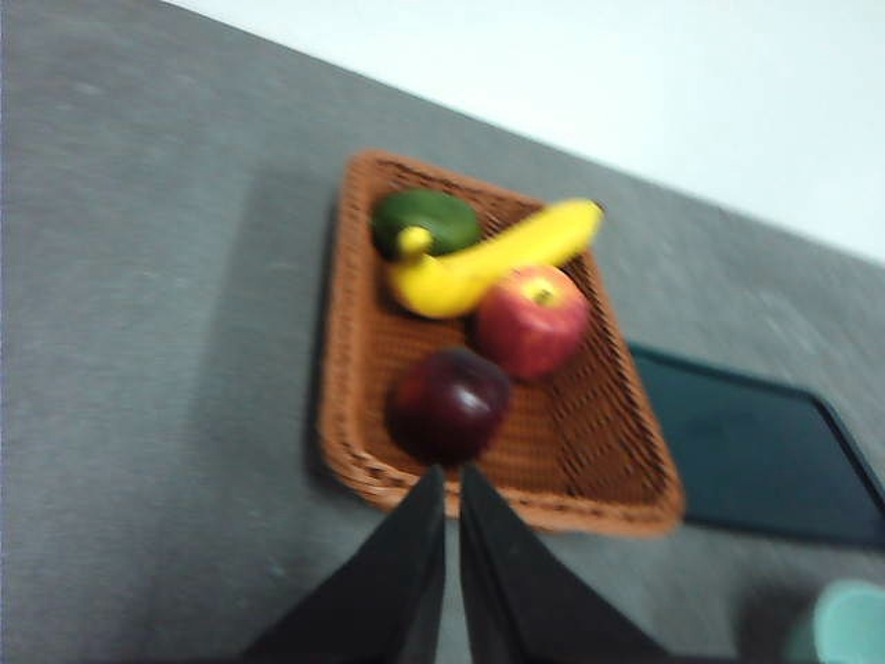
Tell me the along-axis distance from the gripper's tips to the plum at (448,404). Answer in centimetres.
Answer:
Approximately 18.0 centimetres.
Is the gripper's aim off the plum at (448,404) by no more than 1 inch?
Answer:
No.
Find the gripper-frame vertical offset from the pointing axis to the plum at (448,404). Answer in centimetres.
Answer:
7.4 centimetres down.
